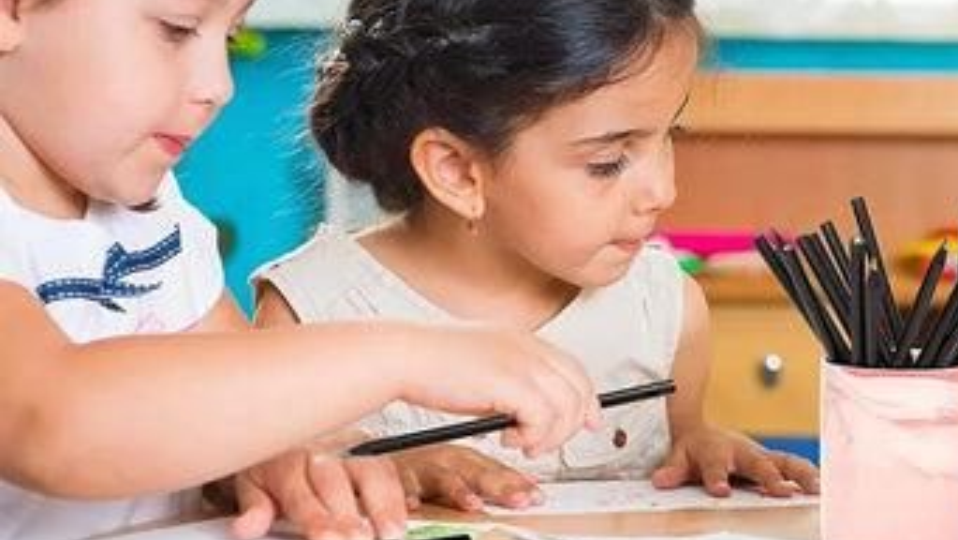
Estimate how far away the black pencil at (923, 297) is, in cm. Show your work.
Opposite edges: (940, 244), (907, 367)
Actual size parallel to the image plane ≈ 6.5 cm
Size in the image = √((940 - 907)² + (367 - 244)²) = 127 px
Focal length ≈ 4190 px
Depth = focal length · actual size / size in the image = 4190 · 6.5 / 127 = 214.4 cm
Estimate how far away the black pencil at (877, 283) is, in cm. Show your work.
Opposite edges: (861, 197), (880, 368)
Actual size parallel to the image plane ≈ 8.8 cm
Size in the image = √((880 - 861)² + (368 - 197)²) = 172 px
Depth = focal length · actual size / size in the image = 4190 · 8.8 / 172 = 214.4 cm
